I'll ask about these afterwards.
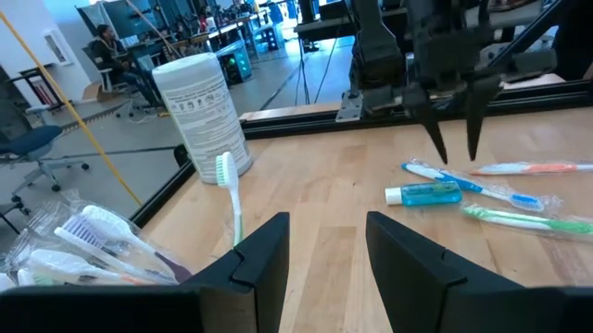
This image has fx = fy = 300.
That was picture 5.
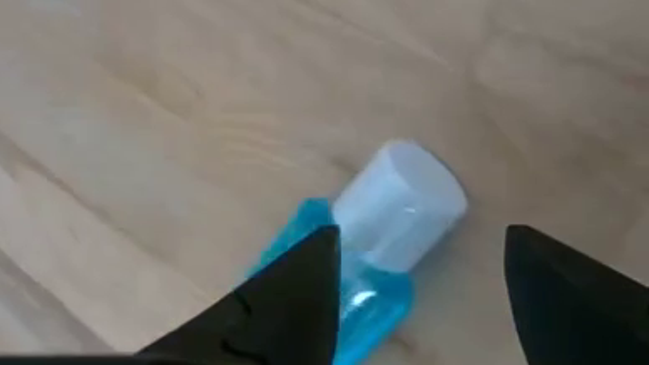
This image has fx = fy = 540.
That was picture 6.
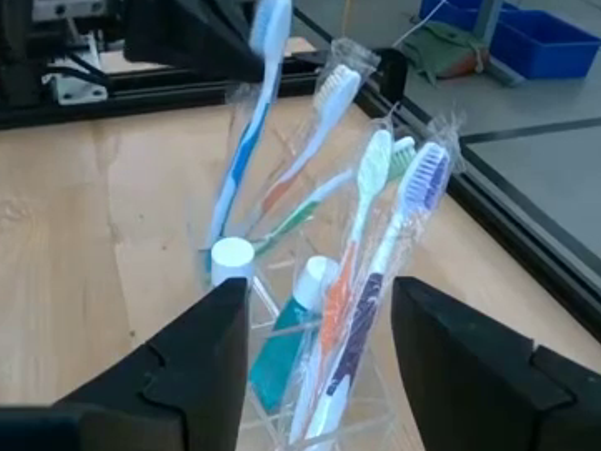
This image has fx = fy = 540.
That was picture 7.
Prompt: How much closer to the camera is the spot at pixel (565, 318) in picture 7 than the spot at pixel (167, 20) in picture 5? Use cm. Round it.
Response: 367 cm

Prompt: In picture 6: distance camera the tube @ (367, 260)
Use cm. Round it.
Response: 12 cm

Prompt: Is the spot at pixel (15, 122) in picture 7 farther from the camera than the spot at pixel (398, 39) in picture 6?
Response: yes

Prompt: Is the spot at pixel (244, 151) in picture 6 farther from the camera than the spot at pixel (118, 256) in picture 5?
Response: no

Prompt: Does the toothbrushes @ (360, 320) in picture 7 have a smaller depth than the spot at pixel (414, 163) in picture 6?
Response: no

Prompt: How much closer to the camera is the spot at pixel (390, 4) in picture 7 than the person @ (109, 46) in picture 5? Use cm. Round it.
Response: 73 cm

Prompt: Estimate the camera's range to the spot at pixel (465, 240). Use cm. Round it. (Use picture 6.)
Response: 12 cm

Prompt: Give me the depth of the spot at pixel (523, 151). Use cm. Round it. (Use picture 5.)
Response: 43 cm

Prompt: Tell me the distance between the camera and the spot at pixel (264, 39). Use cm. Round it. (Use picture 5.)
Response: 538 cm

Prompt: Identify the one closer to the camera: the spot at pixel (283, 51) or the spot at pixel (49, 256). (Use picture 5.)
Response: the spot at pixel (49, 256)

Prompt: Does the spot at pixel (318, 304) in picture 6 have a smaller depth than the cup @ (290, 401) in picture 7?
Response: yes

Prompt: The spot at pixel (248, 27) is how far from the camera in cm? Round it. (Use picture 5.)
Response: 514 cm

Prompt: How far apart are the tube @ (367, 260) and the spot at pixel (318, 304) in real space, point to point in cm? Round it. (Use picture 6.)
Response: 4 cm

